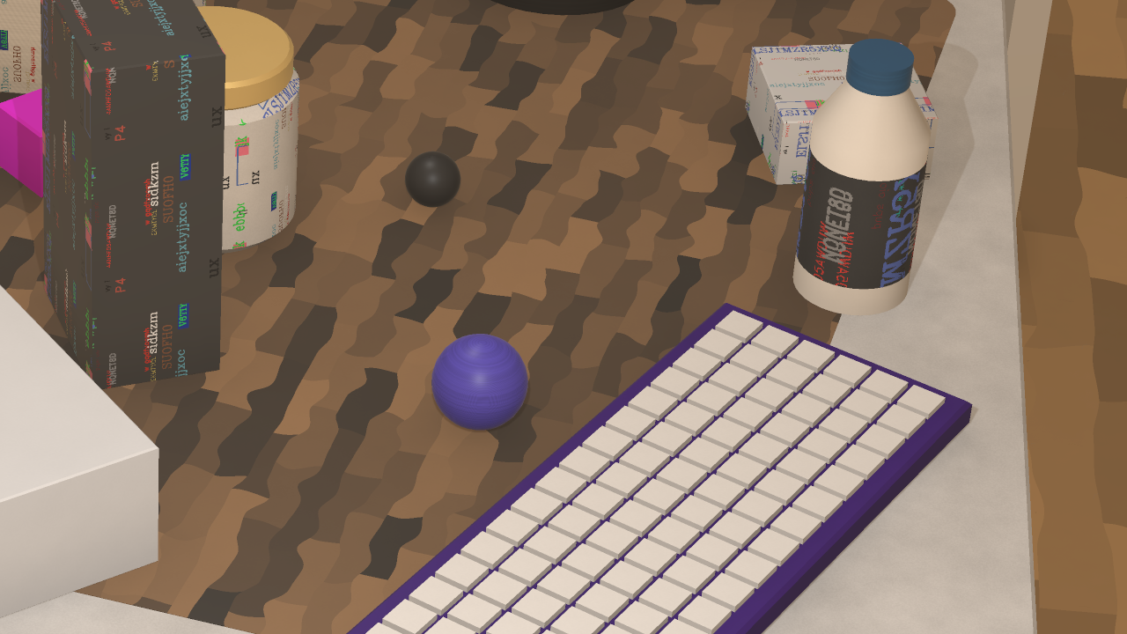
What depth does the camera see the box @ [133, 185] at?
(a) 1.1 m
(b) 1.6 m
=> b
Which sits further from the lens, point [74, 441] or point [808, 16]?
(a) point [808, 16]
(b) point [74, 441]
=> a
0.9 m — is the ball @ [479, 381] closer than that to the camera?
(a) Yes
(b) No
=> b
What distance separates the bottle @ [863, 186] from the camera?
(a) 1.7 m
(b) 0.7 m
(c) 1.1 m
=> a
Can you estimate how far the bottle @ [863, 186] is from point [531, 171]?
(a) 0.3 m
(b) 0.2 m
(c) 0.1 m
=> b
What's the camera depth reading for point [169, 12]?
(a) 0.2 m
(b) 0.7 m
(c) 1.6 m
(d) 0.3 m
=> c
